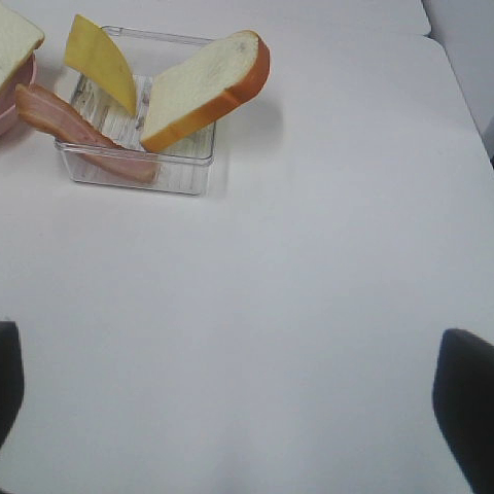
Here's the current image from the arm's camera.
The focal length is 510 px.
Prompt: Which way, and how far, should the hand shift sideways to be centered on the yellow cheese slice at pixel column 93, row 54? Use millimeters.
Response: 124 mm left, approximately.

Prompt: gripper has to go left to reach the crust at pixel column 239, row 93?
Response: no

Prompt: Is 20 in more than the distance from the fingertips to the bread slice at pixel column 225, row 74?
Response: yes

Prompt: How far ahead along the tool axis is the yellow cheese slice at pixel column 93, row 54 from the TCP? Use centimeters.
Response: 41.9 cm from the fingertips.

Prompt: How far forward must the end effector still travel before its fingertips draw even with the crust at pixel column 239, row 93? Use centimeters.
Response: Estimated 33.8 cm.

